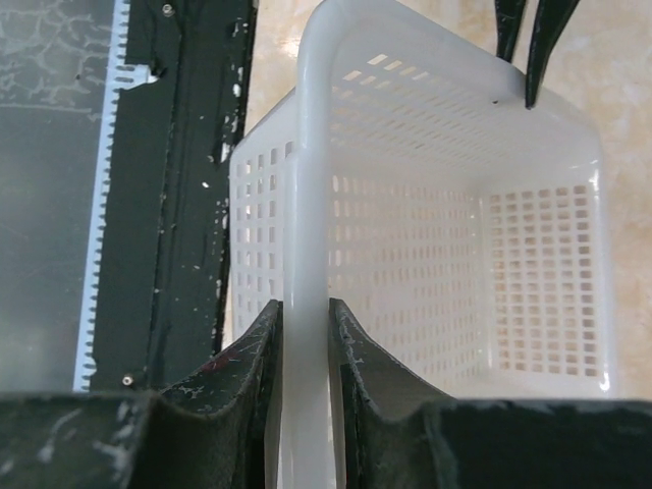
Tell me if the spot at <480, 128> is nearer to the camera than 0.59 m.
yes
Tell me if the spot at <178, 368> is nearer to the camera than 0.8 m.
yes
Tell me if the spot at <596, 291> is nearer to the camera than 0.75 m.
yes
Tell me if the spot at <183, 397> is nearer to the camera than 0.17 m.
yes
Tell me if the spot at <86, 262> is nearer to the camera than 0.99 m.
yes
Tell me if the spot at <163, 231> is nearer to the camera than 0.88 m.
yes
